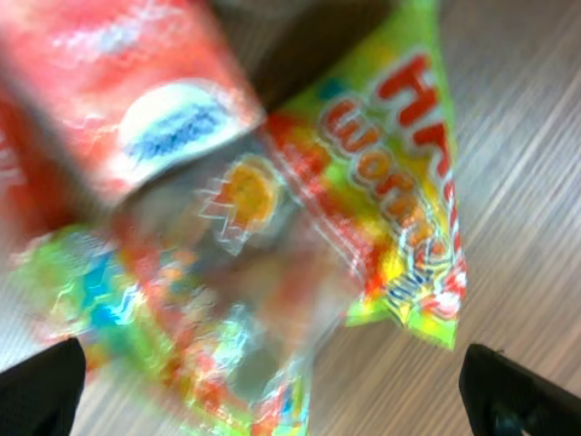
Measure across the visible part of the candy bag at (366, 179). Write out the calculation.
True size ≈ 5.4 cm
Edge pixels: (293, 187), (451, 171)
Size in pixels = √((451 − 293)² + (187 − 171)²) = 159 px
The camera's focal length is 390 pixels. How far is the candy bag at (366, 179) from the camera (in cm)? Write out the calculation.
Depth = focal length × true size / size in pixels = 390 × 5.4 / 159 = 13.2 cm
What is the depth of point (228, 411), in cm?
14.7
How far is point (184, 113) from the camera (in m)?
0.12
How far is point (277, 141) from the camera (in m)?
0.13
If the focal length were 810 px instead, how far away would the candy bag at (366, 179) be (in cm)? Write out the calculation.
Depth = focal length × true size / size in pixels = 810 × 5.4 / 159 = 27.5 cm
